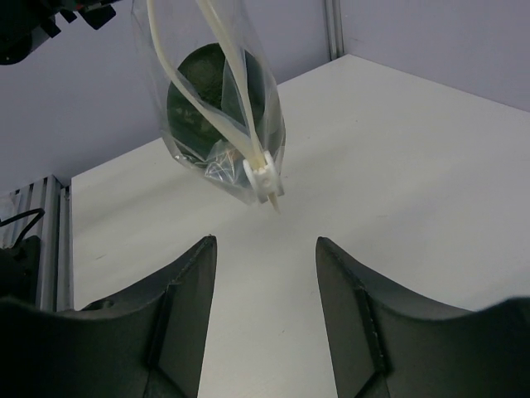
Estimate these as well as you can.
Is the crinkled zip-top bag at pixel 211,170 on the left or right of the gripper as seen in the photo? left
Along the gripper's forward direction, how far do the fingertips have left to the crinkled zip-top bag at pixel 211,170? about 2.6 cm
